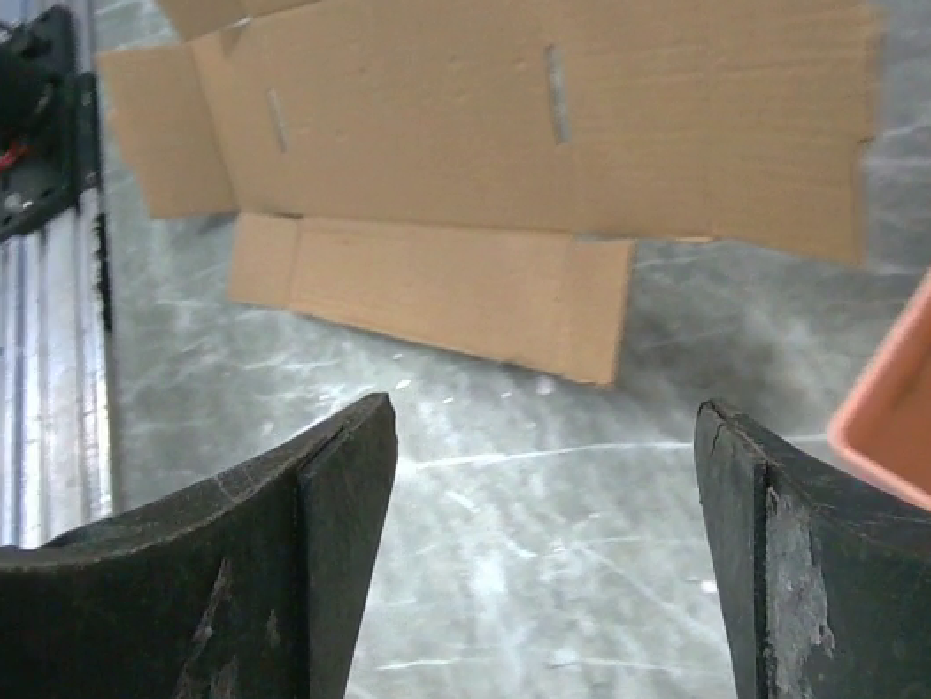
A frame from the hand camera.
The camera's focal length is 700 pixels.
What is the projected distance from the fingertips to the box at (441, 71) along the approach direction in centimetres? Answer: about 14.7 cm
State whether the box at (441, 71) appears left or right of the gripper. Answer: left
